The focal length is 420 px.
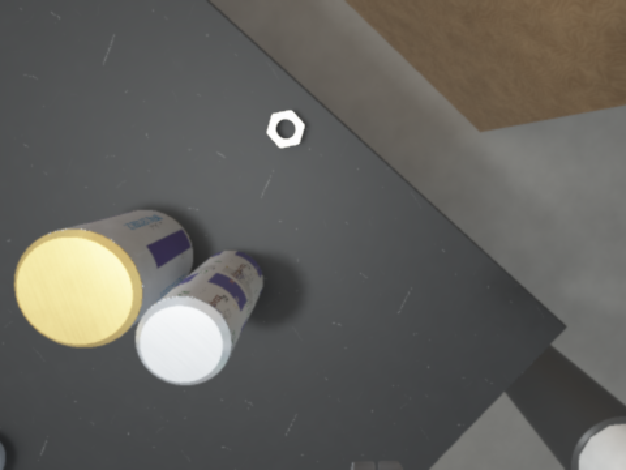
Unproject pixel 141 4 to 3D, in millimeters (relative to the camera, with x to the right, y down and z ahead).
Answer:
(-131, -178, 340)

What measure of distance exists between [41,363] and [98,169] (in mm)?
180

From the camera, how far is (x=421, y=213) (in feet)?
1.18

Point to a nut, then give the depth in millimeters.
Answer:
[275, 124], 339 millimeters

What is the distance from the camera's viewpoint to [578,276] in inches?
48.71

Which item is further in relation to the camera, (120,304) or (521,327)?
(521,327)

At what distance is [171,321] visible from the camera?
241 millimetres

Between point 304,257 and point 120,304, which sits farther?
point 304,257

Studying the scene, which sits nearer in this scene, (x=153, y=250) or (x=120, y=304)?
(x=120, y=304)

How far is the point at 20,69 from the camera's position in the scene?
352mm

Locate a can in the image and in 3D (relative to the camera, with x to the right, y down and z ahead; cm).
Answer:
[200,320], at (-6.2, 4.7, 24.1)

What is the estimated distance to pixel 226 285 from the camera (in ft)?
0.93

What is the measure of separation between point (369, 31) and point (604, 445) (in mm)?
1082

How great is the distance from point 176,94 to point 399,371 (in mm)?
306

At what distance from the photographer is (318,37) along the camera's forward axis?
114.7 centimetres

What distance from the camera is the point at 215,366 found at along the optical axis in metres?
0.24

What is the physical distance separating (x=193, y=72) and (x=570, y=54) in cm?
54.7

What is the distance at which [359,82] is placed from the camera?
1.16 m

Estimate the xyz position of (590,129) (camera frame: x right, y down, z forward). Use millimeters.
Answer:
(804, -305, 1163)
